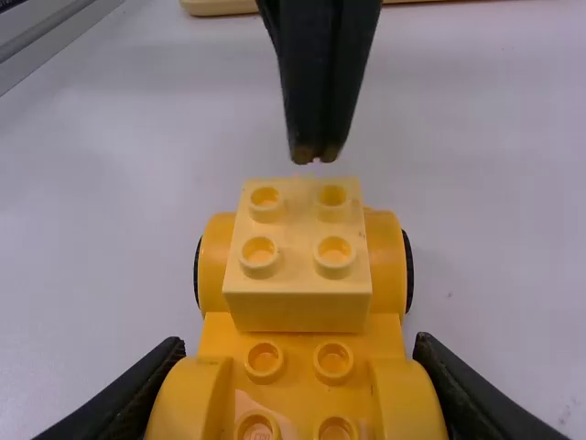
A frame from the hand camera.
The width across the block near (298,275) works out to 3.1 centimetres.
